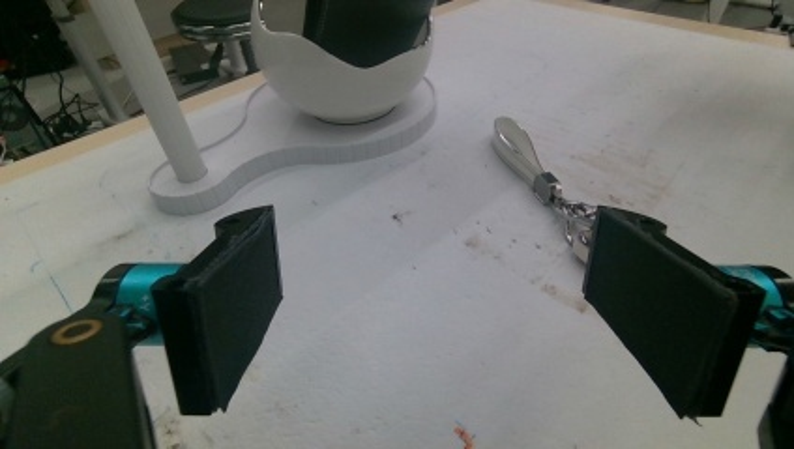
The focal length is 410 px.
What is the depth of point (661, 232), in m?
0.086
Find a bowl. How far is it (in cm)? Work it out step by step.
Location: (345, 94)
Endpoints: (256, 57), (421, 75)
Apparent size = √((421 − 256)² + (75 − 57)²) = 166 px
Real size ≈ 11.9 cm
Distance from the camera = focal length × real size ÷ apparent size = 410 × 11.9 ÷ 166 = 29.4 cm
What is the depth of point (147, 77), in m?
0.230
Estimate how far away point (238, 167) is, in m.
0.286
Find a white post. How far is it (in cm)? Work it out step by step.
Location: (145, 60)
Endpoints: (138, 93), (166, 78)
Apparent size = √((166 − 138)² + (93 − 78)²) = 32 px
Real size ≈ 1.8 cm
Distance from the camera = focal length × real size ÷ apparent size = 410 × 1.8 ÷ 32 = 23.1 cm
